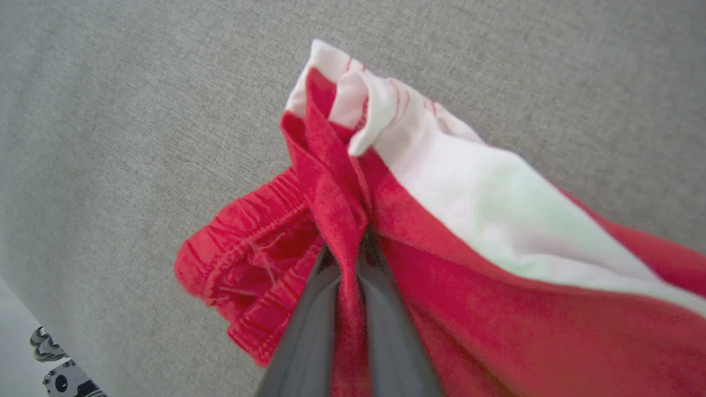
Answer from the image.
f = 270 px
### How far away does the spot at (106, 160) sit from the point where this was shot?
About 0.149 m

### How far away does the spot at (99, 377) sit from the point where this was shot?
About 0.135 m

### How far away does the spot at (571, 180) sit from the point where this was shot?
About 0.097 m

